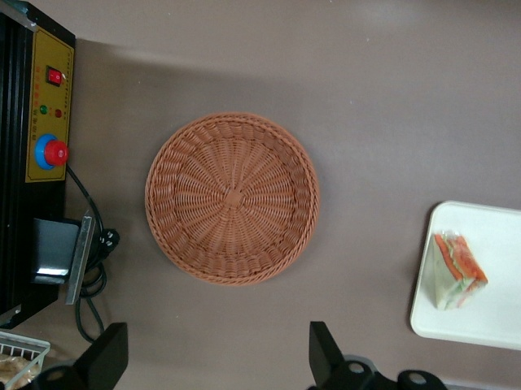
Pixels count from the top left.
From this view, does the basket at (232, 201) appear narrower than 40 centimeters?

Yes.

Left or right: which way does the tray at (489, 320) travel to reach the basket at (232, 201) in this shot?

Left.

As seen in the frame, should the basket at (232, 201) be carried up or down to reach the tray at (489, 320)?

Down.

